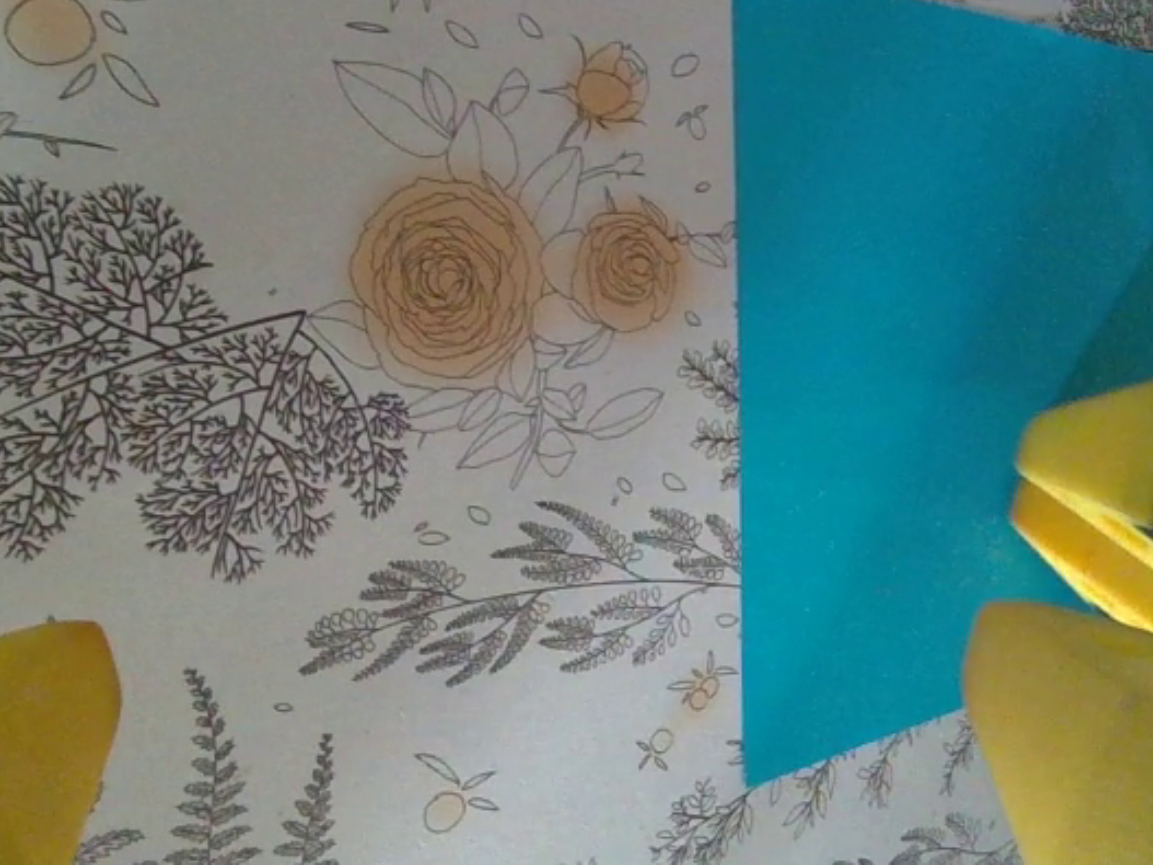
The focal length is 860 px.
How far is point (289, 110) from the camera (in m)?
0.151
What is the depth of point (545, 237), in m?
0.176
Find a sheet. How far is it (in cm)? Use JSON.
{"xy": [930, 360], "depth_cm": 23.2}
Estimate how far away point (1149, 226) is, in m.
0.283
